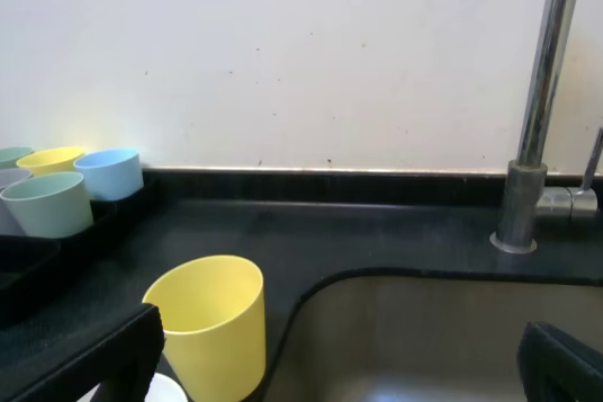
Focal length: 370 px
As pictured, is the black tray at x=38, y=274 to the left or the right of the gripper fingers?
Left.

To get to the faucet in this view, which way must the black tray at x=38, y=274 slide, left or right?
Right.

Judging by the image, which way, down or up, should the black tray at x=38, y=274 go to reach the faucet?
Up.

